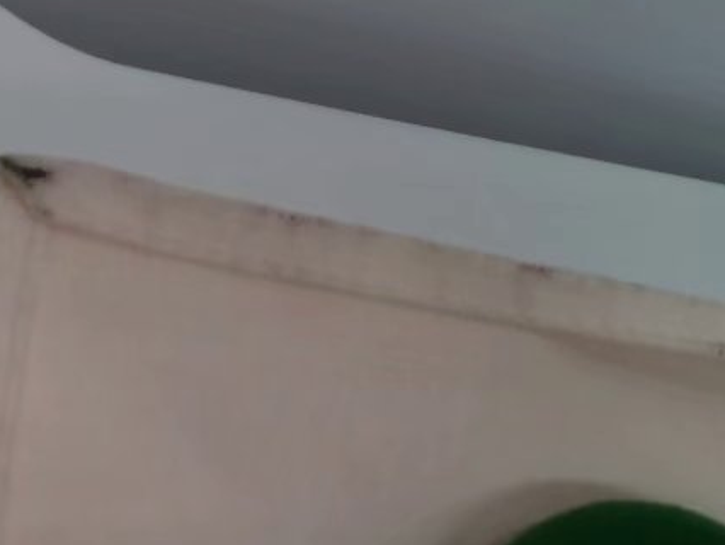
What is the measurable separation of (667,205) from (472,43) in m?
0.100

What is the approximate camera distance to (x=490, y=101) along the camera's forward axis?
1.394 ft

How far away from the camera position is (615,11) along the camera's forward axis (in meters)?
0.371

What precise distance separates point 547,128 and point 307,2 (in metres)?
0.122

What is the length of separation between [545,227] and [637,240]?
0.042 meters

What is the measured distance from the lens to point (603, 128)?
0.440m

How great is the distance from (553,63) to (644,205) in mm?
65

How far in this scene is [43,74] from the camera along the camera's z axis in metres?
0.323

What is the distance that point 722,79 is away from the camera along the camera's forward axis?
0.406 m

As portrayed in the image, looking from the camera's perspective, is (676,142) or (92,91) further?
(676,142)

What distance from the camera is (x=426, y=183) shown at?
362 mm

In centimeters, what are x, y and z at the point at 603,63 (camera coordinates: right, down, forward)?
(9.3, -8.0, 39.9)

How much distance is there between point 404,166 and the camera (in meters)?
0.360

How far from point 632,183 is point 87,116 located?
20.6 cm

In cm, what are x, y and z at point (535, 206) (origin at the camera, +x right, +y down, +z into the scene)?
(6.3, -2.4, 37.7)

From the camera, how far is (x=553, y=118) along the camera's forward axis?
43.3 cm

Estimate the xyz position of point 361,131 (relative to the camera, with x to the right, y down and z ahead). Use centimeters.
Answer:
(0.0, -4.9, 35.8)

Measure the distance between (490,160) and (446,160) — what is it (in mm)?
19

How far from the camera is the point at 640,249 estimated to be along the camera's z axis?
39.3cm
